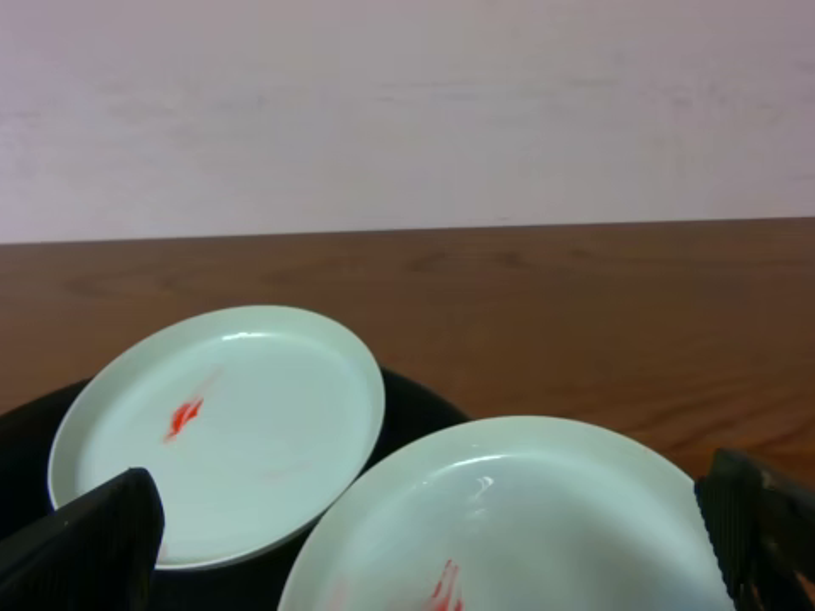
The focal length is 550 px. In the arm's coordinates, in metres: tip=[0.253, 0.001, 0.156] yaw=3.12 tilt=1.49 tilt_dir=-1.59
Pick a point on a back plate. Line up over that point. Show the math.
Back plate: at (226, 423)
Spot straight below the gripper: below the picture
Offset right in the picture ~ -0.118 m
Offset up in the picture ~ 0.184 m
Picture right, in the arm's axes = (cos(yaw), sin(yaw)) = (cos(3.12), sin(3.12)) = (-1.000, 0.022)
Picture up, in the arm's axes = (-sin(yaw), cos(yaw)) = (-0.022, -1.000)
Move = offset right * picture right + offset up * picture up = -0.118 * (-1.000, 0.022) + 0.184 * (-0.022, -1.000) = (0.114, -0.187) m
Goal = tip + move = (0.253, 0.001) + (0.114, -0.187) = (0.367, -0.186) m
Length of the move = sqrt(0.114**2 + (-0.187)**2) = 0.219 m
Lined up already (within 0.02 m)? 0.219 >= 0.02, so no
